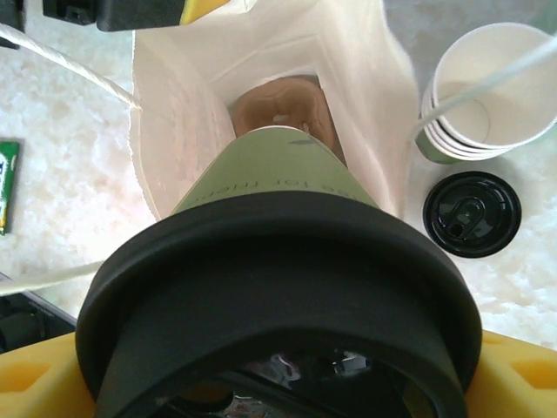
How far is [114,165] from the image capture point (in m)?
0.476

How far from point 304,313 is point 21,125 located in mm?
621

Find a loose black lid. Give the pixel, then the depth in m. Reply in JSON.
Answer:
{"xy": [472, 213], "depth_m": 0.362}

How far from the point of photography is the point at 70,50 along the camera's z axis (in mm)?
494

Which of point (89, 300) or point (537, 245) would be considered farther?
point (537, 245)

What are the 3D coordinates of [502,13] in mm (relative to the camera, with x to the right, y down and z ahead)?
(250, -222, 378)

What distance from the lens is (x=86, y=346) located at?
0.229ft

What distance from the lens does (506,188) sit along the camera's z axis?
339 mm

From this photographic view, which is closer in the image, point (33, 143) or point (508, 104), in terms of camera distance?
point (508, 104)

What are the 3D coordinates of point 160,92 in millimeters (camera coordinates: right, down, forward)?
(-73, -75, 212)

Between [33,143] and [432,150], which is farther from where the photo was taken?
[33,143]

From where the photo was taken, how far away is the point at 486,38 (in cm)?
24.6

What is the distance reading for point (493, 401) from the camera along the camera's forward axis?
0.071 meters

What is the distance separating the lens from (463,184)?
1.165 ft

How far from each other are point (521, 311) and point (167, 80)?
417 millimetres

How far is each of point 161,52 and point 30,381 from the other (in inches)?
7.66

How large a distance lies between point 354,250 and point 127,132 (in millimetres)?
483

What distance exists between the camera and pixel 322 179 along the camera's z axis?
0.081 m
